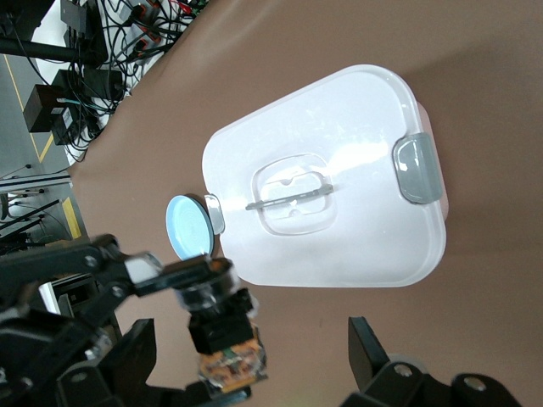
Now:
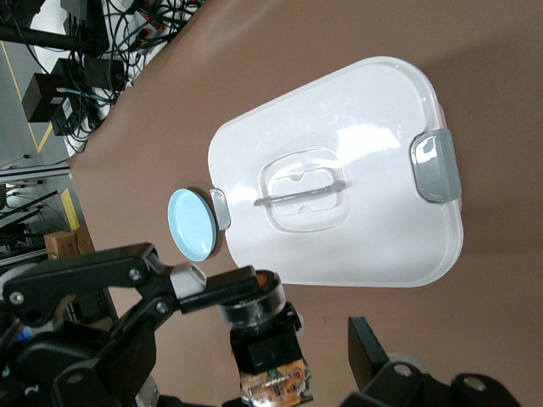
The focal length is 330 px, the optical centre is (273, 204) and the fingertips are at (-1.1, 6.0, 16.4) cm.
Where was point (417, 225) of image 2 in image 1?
[401, 225]
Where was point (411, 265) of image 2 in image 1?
[396, 265]
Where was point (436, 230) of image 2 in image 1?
[419, 230]
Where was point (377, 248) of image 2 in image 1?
[364, 249]
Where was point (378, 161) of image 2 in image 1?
[363, 165]
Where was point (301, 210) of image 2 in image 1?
[292, 214]
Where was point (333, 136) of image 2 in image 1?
[320, 142]
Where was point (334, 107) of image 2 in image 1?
[321, 113]
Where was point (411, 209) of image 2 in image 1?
[395, 210]
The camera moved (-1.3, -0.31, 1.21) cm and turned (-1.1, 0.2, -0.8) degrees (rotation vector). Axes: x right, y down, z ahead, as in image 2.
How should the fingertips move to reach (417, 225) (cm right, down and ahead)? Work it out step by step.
Match in image 1: (401, 225)
Lens distortion: small
Without the rotation = (401, 225) rotated by (1.1, -0.2, 0.8) degrees = (399, 220)
Disparity in x = 399 − 417 = -18 px
Pixels from centre = 399 − 273 = 126 px
Depth = (focal length × move right − pixels from centre × move ahead) ÷ disparity = (330 × (-1.3) − 126 × 1.21) ÷ (-18) = (-429 − 152.46) ÷ (-18) = -581.46 ÷ (-18) = 32.3 cm
Right of the camera = (x − centre x) × depth ÷ focal length = (417 − 273) × 32.3 ÷ 330 = 14.1 cm
Down from the camera = (y − centre y) × depth ÷ focal length = (225 − 204) × 32.3 ÷ 330 = 2.1 cm
From the fingertips = (right, down, depth) − fingertips = (14.1, 2.1, 32.3) − (-1.1, 6.0, 16.4) = (15.2, -3.9, 15.9) cm
Would the fingertips close on that exact spot? no
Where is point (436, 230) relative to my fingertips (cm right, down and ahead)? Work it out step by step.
Match in image 1: (419, 230)
Lens distortion: small
Without the rotation = (419, 230) rotated by (1.1, -0.2, 0.8) degrees = (417, 226)
Disparity in x = 417 − 436 = -19 px
Pixels from centre = 417 − 273 = 144 px
Depth = (focal length × move right − pixels from centre × move ahead) ÷ disparity = (330 × (-1.3) − 144 × 1.21) ÷ (-19) = (-429 − 174.24) ÷ (-19) = -603.24 ÷ (-19) = 31.7 cm
Right of the camera = (x − centre x) × depth ÷ focal length = (436 − 273) × 31.7 ÷ 330 = 15.7 cm
Down from the camera = (y − centre y) × depth ÷ focal length = (230 − 204) × 31.7 ÷ 330 = 2.5 cm
From the fingertips = (right, down, depth) − fingertips = (15.7, 2.5, 31.7) − (-1.1, 6.0, 16.4) = (16.8, -3.5, 15.3) cm
Would the fingertips close on that exact spot? no
